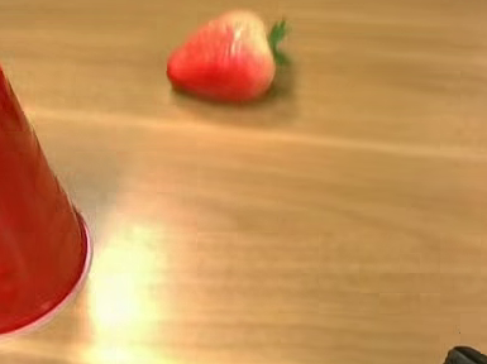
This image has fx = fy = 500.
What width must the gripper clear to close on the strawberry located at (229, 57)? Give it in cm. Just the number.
6.3
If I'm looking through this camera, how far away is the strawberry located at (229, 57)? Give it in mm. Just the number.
315
